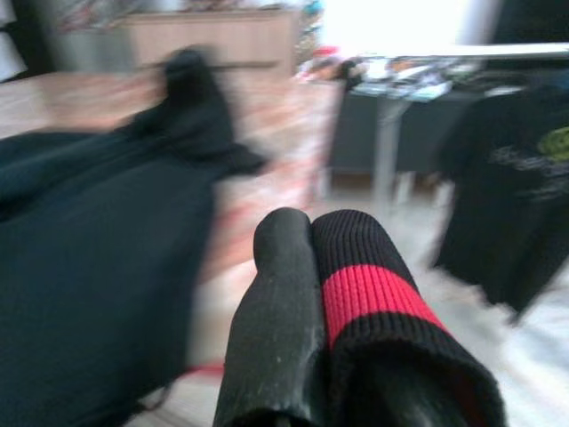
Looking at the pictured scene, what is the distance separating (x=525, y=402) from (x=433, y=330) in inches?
43.41

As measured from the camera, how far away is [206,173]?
34.3cm

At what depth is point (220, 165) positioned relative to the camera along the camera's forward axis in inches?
14.10

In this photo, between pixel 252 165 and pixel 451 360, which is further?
pixel 252 165

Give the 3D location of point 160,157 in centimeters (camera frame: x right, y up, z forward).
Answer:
(-12.0, 5.6, 33.7)

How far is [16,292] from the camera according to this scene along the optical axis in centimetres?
18.3

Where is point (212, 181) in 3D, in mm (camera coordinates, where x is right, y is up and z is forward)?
(-71, 33, 338)

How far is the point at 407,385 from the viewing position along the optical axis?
7.0 cm

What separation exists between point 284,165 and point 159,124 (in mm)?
151

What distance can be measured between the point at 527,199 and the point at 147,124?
856 millimetres

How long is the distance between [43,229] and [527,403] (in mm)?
1125

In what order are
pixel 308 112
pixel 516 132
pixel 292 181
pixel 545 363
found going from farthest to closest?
pixel 545 363 → pixel 516 132 → pixel 308 112 → pixel 292 181

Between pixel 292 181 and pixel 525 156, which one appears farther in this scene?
pixel 525 156

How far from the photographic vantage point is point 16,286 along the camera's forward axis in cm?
18.6

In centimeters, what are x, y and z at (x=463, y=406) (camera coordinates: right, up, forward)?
(3.5, -3.8, 7.0)

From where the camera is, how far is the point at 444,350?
7.2 cm

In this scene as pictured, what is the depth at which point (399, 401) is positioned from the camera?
6.9 centimetres

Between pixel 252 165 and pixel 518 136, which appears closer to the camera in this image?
pixel 252 165

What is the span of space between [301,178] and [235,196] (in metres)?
0.090

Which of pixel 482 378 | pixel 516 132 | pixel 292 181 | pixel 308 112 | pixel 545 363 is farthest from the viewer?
pixel 545 363

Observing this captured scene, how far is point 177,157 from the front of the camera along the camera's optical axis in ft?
1.123

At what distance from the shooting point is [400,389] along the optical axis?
0.070m

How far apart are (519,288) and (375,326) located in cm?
103.7
